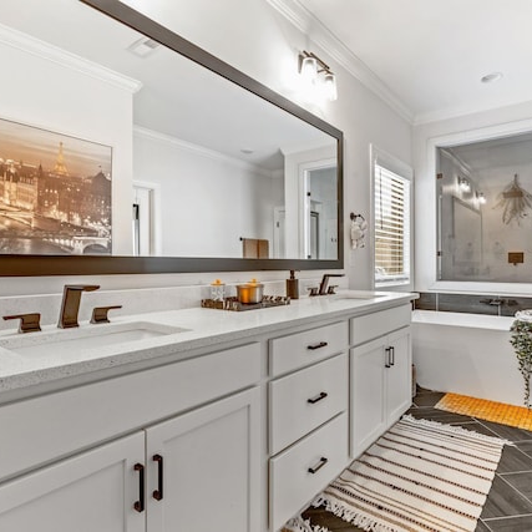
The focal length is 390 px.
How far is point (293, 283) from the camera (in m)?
2.346
